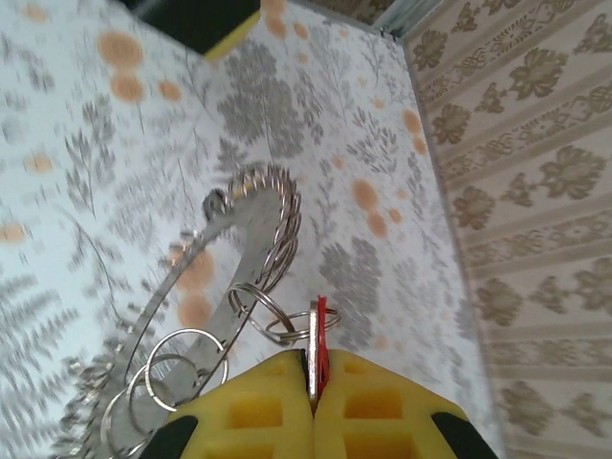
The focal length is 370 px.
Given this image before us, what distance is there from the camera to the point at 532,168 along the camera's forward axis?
1.620 ft

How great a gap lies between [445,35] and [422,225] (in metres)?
0.328

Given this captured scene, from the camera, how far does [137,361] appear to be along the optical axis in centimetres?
28.6

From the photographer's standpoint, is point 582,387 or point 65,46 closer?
point 65,46

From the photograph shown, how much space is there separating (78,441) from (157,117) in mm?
271

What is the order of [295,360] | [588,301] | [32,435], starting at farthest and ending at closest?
[588,301] → [32,435] → [295,360]

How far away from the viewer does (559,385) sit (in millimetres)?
465

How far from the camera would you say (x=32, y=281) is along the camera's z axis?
26.5 cm

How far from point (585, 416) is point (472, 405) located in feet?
0.410

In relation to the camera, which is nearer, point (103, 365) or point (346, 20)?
point (103, 365)

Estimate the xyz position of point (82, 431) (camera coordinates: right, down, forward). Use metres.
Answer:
(-0.157, 0.141, 0.257)

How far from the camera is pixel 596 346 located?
43.4cm

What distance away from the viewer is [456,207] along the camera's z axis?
588 mm

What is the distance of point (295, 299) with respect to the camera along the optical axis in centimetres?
37.8

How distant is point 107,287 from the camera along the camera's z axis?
0.291m

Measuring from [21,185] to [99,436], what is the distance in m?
0.192

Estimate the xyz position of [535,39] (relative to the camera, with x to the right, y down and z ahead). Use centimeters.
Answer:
(30.1, -25.2, 49.1)

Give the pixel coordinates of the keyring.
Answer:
(273, 215)
